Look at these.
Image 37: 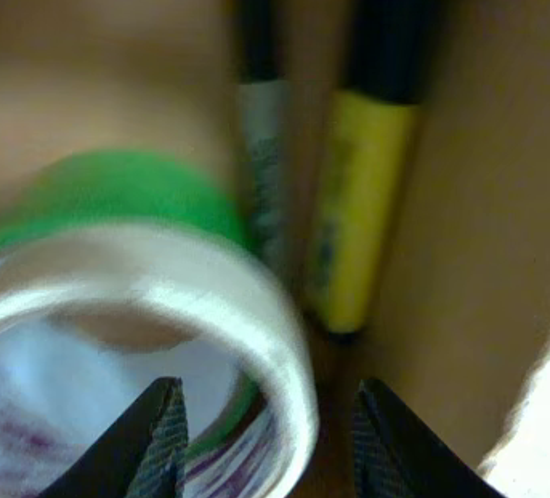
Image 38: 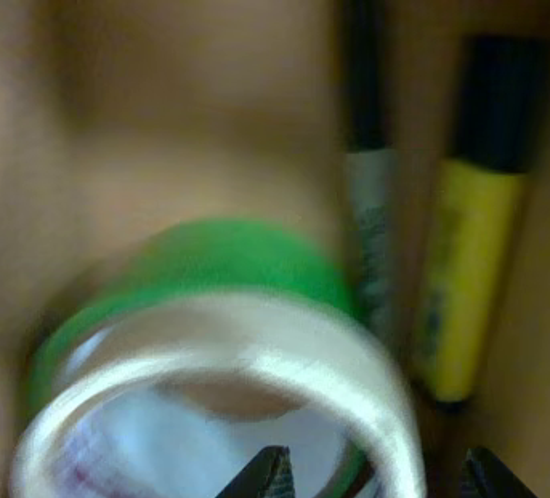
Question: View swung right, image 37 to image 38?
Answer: no

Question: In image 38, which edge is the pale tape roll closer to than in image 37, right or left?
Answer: right

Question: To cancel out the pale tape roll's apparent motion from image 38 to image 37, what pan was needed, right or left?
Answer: left

